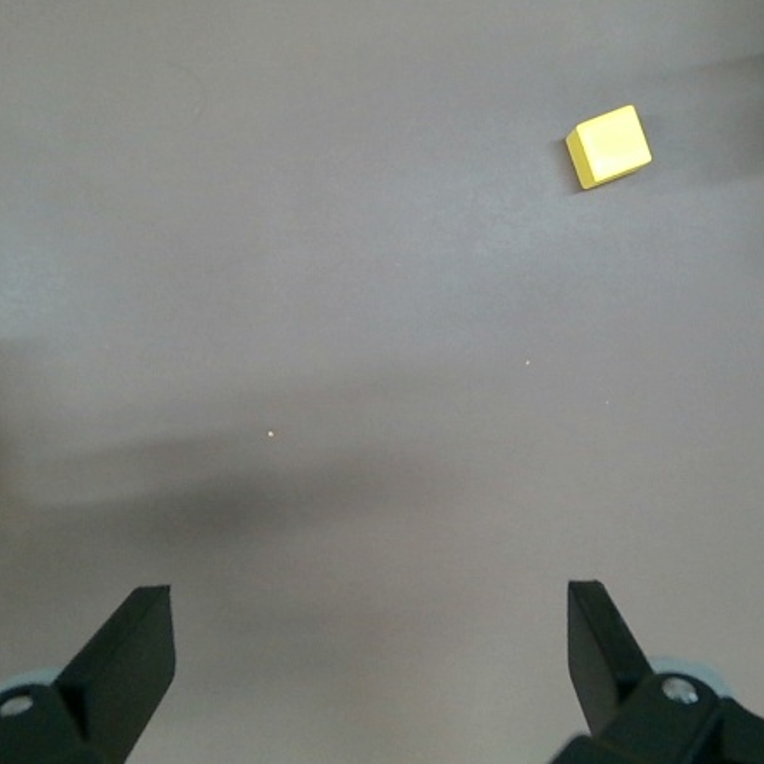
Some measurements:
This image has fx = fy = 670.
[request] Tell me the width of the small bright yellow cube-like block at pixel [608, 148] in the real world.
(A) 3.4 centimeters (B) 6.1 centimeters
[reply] B
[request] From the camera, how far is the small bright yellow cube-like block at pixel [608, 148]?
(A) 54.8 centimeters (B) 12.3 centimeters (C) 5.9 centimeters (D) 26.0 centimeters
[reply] A
